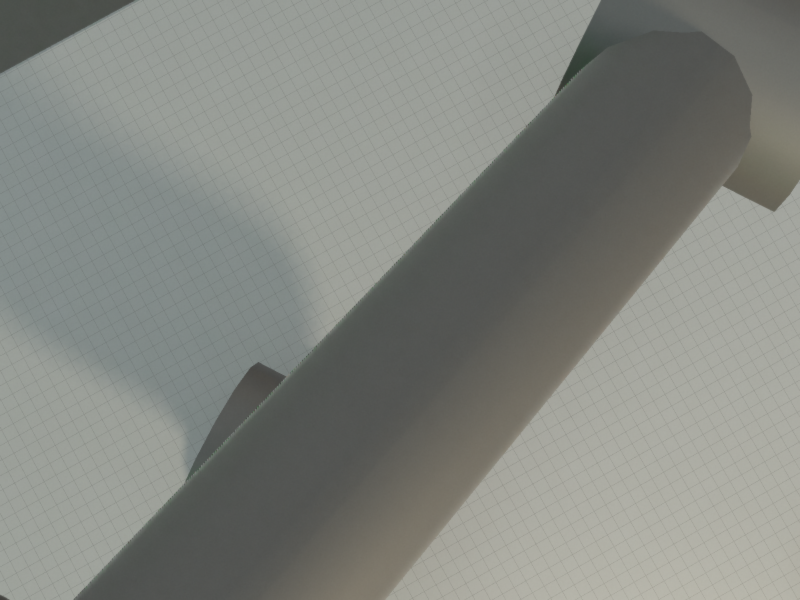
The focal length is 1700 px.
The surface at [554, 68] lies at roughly 1.056 metres from the camera.
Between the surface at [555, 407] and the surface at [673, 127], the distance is 0.428 metres.
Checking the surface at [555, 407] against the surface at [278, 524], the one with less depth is the surface at [278, 524].
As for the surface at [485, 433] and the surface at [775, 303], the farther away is the surface at [775, 303].
